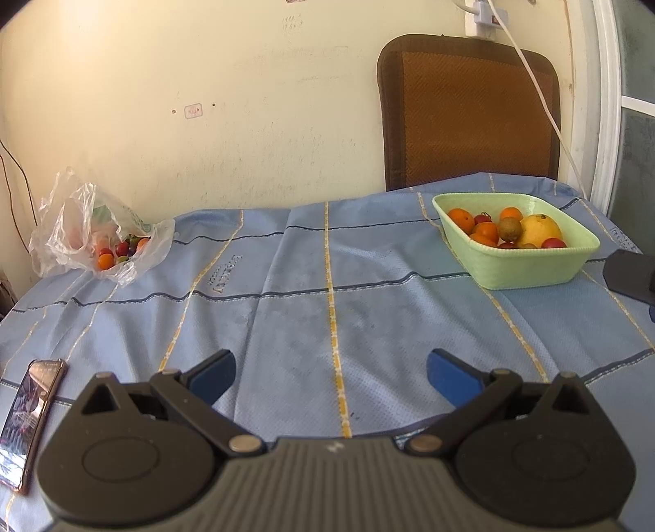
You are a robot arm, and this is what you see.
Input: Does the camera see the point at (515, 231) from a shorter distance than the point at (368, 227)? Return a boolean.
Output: True
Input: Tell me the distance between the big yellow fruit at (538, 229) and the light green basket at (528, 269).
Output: About 60 mm apart.
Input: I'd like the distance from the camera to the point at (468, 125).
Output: The depth is 443 mm.
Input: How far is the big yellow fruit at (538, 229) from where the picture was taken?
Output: The big yellow fruit at (538, 229) sits about 271 mm away.
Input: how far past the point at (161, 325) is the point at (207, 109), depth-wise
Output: That's about 155 mm.
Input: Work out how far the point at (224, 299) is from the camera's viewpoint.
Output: It's about 305 mm away.
